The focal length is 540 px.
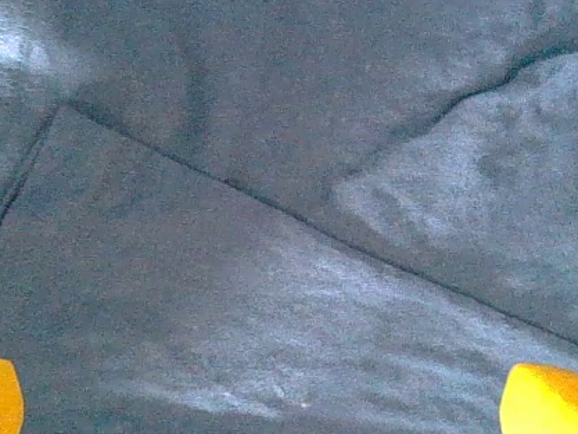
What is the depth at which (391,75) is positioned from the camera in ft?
0.728

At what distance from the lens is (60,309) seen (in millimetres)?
190

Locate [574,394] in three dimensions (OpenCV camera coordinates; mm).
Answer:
(41, 25, 81)

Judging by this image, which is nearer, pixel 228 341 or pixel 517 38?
pixel 228 341

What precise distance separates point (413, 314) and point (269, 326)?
7.0cm

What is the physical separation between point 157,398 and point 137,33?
138 mm

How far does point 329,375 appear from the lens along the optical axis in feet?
0.786

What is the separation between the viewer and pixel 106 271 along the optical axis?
194 millimetres

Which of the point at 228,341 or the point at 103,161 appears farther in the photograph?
the point at 228,341

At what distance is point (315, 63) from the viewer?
208 millimetres

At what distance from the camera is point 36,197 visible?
179 mm

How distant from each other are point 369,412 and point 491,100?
15.1 cm

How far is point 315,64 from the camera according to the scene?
0.208 meters

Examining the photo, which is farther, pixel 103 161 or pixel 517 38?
pixel 517 38

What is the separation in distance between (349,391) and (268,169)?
108 mm

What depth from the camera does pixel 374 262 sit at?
23.7cm

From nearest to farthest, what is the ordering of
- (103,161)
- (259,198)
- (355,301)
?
(103,161)
(259,198)
(355,301)

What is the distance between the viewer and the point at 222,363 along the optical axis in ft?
0.718

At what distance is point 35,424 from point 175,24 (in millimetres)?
155

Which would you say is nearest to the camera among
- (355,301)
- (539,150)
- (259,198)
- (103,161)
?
(103,161)

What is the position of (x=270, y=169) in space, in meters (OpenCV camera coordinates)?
(-0.007, -0.018, 0.210)

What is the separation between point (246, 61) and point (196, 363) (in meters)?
0.119

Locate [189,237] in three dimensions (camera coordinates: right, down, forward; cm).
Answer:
(-3.8, 0.8, 20.3)
